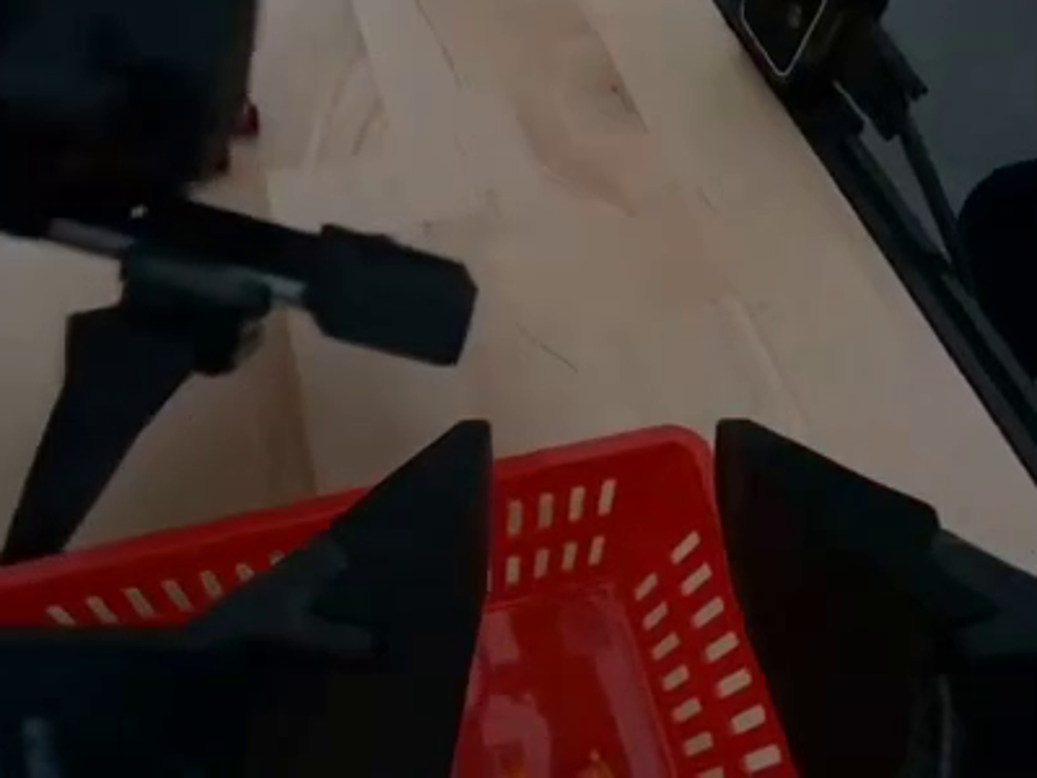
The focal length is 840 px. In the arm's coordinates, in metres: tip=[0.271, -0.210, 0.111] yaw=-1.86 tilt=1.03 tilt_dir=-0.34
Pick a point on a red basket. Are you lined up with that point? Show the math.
Red basket: at (615, 683)
Going straight down, the gripper lands at: (544, 700)
Error right in the image ~ 0.018 m
Error up in the image ~ 0.004 m
Image right, in the arm's axes = (cos(yaw), sin(yaw)) = (cos(-1.86), sin(-1.86)) = (-0.285, -0.958)
Image up, in the arm's axes = (-sin(yaw), cos(yaw)) = (0.958, -0.285)
Move = error right * image right + error up * image up = 0.018 * (-0.285, -0.958) + 0.004 * (0.958, -0.285) = (-0.001, -0.018) m
Target = tip + move = (0.271, -0.210) + (-0.001, -0.018) = (0.270, -0.228) m
Length of the move = sqrt((-0.001)**2 + (-0.018)**2) = 0.018 m
Lined up (within 0.02 m)? 0.018 < 0.02, so yes
